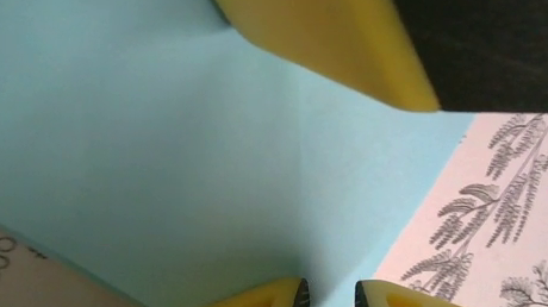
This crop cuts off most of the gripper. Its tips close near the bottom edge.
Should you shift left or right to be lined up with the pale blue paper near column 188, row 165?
left
